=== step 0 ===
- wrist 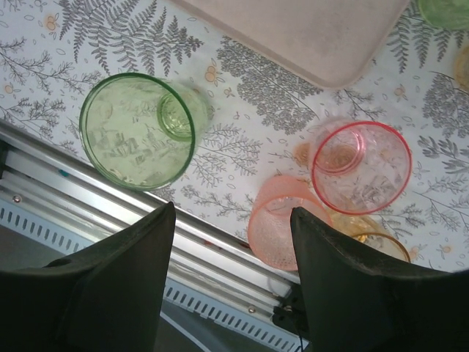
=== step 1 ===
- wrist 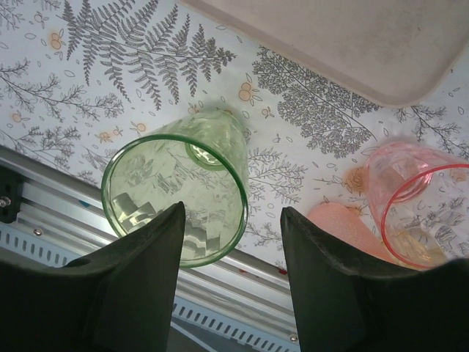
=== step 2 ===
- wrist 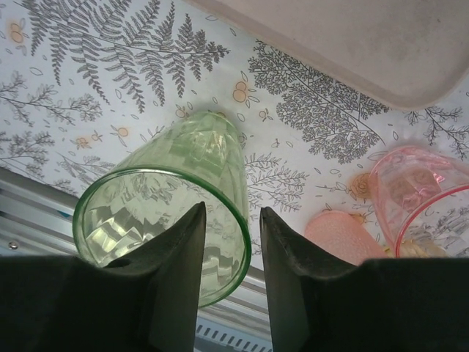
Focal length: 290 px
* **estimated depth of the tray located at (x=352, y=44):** 21 cm
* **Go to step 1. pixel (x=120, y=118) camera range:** 29 cm
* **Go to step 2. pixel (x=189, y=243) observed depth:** 10 cm
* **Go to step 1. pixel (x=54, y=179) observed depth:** 33 cm
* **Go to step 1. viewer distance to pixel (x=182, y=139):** 14 cm
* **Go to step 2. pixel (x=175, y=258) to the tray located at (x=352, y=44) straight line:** 20 cm
